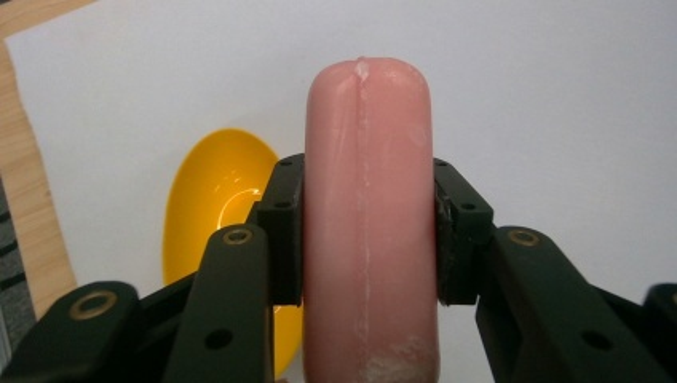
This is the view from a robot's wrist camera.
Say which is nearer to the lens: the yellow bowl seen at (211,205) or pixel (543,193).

yellow bowl seen at (211,205)

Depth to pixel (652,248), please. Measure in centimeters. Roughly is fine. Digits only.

22

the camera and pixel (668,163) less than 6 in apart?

no

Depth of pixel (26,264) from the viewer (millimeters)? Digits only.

226

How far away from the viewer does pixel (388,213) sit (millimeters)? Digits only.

71

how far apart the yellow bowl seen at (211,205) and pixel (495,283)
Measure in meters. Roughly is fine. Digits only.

0.17

